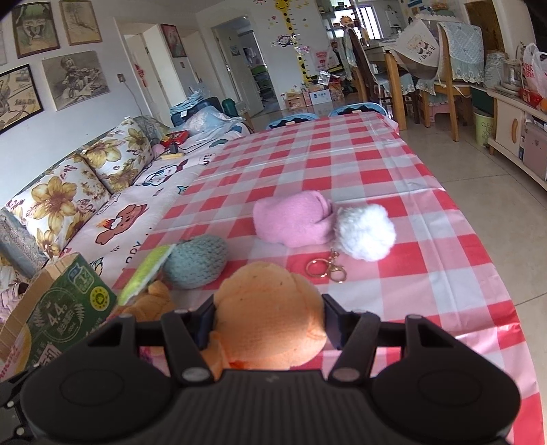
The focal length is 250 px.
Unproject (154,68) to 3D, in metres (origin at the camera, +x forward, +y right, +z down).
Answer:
(2.393, -1.458, -2.122)

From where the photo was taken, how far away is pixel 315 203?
0.313 meters

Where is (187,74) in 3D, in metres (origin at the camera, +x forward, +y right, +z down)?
(2.694, -1.113, -2.166)

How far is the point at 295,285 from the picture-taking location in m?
0.127

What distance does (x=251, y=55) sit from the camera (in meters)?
4.349

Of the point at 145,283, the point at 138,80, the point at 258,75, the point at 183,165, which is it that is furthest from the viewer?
the point at 258,75

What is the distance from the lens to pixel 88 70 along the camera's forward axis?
1.242 m

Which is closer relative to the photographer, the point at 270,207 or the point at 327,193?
the point at 270,207

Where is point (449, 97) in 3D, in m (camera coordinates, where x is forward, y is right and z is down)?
(1.256, 1.236, -0.996)

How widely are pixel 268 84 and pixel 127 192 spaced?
4643mm

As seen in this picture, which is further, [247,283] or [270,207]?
[270,207]

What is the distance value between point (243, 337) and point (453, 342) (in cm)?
8.7

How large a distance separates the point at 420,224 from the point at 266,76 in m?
5.486

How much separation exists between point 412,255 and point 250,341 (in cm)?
23.4

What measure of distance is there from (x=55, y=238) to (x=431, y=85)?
2.508 meters

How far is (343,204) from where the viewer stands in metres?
0.389

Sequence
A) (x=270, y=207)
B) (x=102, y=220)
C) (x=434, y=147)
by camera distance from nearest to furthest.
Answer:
(x=270, y=207)
(x=102, y=220)
(x=434, y=147)

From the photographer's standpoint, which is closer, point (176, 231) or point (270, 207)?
point (270, 207)

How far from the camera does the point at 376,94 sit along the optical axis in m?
1.780

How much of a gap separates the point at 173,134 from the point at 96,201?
3.154ft

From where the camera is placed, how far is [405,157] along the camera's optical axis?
0.458 m

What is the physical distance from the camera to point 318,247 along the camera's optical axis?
329mm

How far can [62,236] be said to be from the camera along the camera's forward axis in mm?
875
